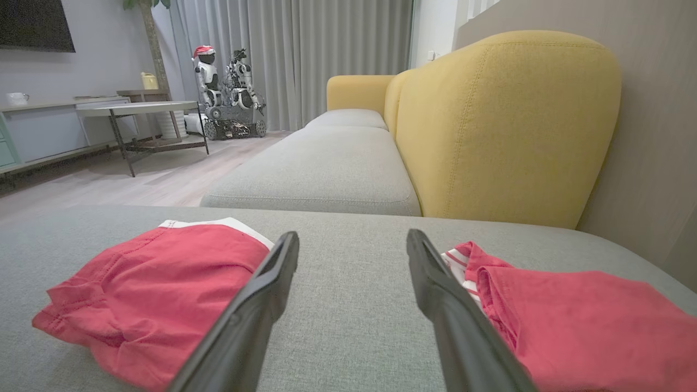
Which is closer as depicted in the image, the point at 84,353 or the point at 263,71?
the point at 84,353

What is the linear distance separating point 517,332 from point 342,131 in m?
1.243

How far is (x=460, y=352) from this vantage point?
63 mm

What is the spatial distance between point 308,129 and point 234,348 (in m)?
1.467

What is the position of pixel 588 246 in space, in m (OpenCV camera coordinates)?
(0.361, 0.044, 0.394)

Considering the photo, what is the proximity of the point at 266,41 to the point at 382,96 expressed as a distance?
1.821 m

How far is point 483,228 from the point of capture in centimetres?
42.6

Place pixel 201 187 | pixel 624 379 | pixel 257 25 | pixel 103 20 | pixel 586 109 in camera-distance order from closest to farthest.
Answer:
pixel 624 379, pixel 586 109, pixel 201 187, pixel 103 20, pixel 257 25

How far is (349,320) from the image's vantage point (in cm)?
24.0

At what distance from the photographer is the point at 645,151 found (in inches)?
17.10

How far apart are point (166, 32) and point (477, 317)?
14.430ft

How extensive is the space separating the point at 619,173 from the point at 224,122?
3429 mm

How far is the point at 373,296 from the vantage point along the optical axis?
0.265m

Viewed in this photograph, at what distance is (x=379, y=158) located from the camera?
88.0 cm

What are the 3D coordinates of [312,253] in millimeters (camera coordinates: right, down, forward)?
(-44, 44, 331)

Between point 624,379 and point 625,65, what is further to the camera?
point 625,65

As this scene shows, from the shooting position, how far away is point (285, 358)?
8.19 inches

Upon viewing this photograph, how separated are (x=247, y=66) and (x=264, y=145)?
1.108 m

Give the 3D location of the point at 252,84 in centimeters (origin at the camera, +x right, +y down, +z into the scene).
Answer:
(-116.0, -161.3, 322.5)

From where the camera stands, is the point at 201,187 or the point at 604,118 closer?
the point at 604,118

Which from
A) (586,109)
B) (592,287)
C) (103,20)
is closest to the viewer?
(592,287)

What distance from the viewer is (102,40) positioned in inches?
92.44

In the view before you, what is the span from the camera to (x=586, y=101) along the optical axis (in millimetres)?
445
